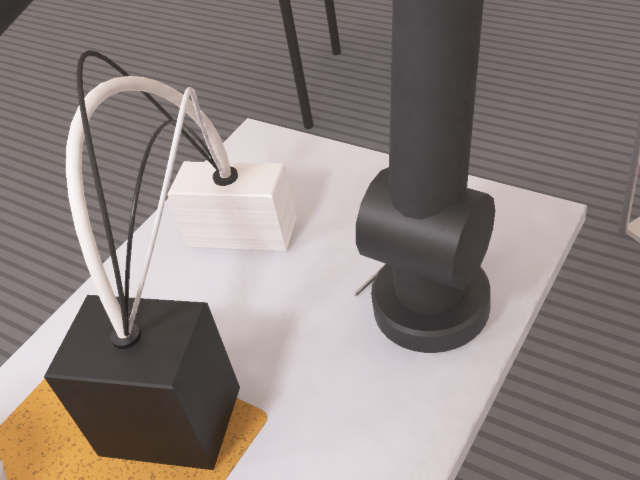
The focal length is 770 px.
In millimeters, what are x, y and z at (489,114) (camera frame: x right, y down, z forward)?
(464, -344, 2111)

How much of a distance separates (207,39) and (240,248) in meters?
1.853

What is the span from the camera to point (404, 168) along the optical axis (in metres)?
0.682

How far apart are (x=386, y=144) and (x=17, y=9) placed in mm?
1843

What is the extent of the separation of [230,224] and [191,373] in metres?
0.274

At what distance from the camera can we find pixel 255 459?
0.737 m

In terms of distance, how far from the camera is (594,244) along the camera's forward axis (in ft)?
5.659

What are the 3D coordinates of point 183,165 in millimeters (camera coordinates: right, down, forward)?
(-164, -89, 925)

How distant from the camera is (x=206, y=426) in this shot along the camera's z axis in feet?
2.327

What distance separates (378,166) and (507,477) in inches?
26.73

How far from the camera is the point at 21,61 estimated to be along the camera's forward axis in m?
2.715

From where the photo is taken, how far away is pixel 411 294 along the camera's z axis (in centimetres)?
77.3

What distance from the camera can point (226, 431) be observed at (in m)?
0.762

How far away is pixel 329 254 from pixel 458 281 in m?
0.230

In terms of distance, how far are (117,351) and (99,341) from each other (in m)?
0.023

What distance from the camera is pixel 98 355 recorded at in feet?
2.202

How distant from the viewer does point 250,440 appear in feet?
2.462

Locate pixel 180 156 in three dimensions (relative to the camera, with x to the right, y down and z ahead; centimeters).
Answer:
(-39.5, -23.7, 218.4)
